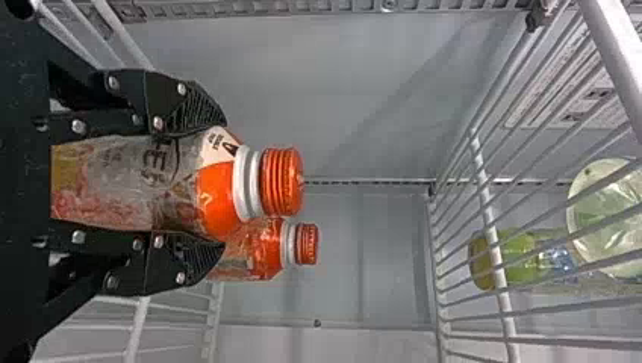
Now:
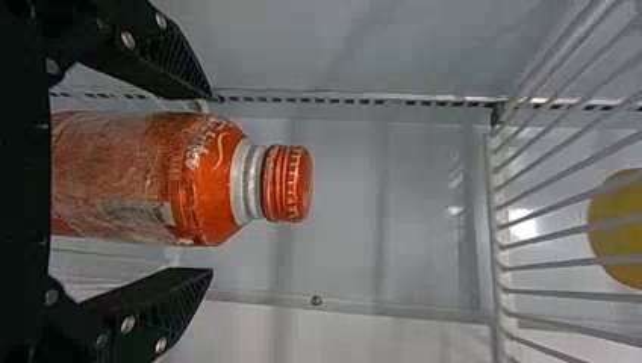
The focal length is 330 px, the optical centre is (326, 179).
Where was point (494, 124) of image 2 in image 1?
[430, 195]
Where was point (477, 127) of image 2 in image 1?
[420, 197]
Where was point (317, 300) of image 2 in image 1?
[317, 322]
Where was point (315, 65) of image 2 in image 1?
[314, 164]
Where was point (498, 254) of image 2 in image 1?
[437, 283]
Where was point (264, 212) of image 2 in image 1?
[296, 258]
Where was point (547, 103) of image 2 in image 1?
[451, 188]
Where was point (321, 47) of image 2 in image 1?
[318, 156]
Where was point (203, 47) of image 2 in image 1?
hidden
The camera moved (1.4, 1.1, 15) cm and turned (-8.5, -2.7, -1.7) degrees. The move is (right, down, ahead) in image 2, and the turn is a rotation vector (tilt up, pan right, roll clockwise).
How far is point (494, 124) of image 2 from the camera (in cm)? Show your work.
In image 1: (430, 195)
Lens distortion: small
With the camera's turn undone = (430, 195) rotated by (8.5, 2.7, 1.7) degrees = (448, 149)
Parallax in x = 448 - 494 = -46 px
Pixels from centre = 448 - 326 = 122 px
Depth = (focal length × move right - pixels from centre × move ahead) / parallax = (330 × 1.4 - 122 × 15) / (-46) = (462 - 1830) / (-46) = -1368 / (-46) = 29.7 cm
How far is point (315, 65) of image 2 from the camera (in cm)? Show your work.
In image 1: (314, 164)
Lens distortion: small
With the camera's turn undone = (314, 164) rotated by (8.5, 2.7, 1.7) degrees = (331, 114)
Parallax in y = 114 - 65 = 49 px
Pixels from centre = 114 - 179 = -65 px
Depth = (focal length × move down - pixels from centre × move ahead) / parallax = (330 × 1.1 - (-65) × 15) / 49 = (363 - (-975)) / 49 = 1338 / 49 = 27.3 cm
